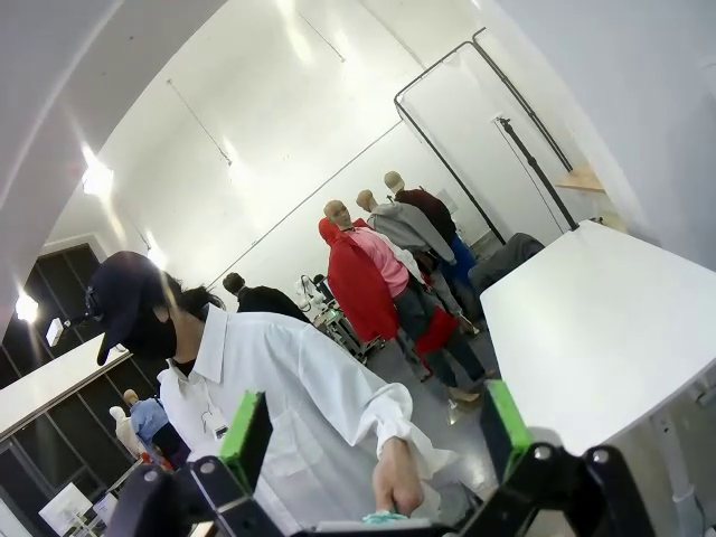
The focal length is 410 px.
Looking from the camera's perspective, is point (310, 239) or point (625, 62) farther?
point (310, 239)

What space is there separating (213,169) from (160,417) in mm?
3557

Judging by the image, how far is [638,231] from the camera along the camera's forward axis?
1.264 m

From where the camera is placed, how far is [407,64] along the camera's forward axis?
4.741 metres

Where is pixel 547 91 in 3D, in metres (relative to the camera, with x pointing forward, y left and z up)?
(1.266, -0.703, 0.697)

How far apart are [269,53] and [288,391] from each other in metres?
5.430

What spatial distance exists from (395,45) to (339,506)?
5323 millimetres

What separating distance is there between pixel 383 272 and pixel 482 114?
6.354ft

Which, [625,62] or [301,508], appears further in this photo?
[625,62]

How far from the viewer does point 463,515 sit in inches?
45.91

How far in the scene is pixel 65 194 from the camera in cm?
173.2

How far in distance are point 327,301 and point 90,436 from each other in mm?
5008

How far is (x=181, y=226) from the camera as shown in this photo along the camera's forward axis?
234.72 inches

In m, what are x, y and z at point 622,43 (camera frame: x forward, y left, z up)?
(0.955, -0.872, 0.778)

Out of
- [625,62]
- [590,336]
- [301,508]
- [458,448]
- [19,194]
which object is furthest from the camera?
[458,448]

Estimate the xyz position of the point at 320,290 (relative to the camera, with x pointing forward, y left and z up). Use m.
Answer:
(4.716, 0.442, -0.132)

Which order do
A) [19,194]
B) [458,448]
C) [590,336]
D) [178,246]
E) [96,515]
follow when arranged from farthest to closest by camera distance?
[178,246]
[96,515]
[458,448]
[19,194]
[590,336]

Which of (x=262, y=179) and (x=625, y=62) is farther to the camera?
(x=262, y=179)

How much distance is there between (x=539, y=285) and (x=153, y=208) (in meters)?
6.206

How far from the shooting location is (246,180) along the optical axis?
218.77 inches

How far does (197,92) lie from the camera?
204.63 inches

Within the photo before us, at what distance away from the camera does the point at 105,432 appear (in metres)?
5.778

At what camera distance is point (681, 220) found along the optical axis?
108.3 centimetres
